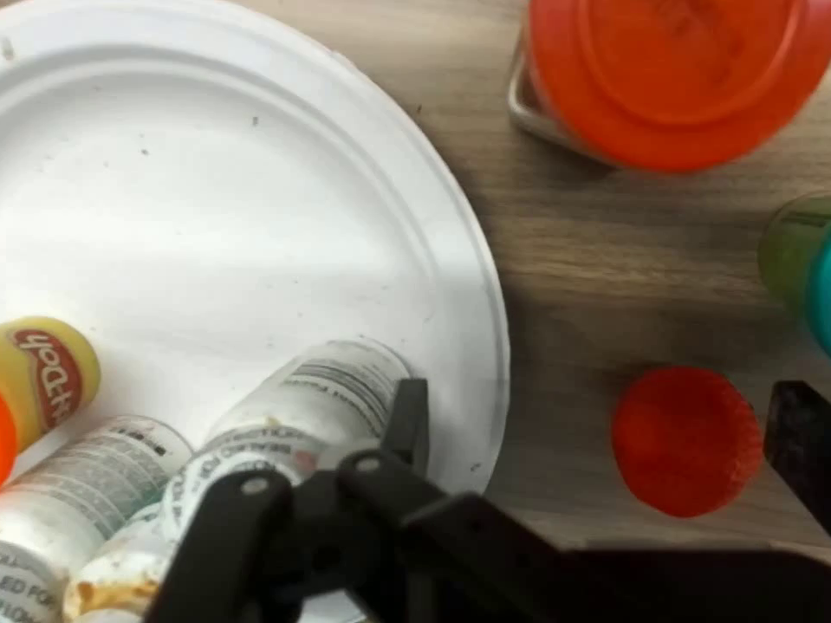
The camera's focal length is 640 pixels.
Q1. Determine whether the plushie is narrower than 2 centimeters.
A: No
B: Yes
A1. A

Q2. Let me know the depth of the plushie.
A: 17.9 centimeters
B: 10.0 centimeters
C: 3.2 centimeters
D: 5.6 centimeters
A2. A

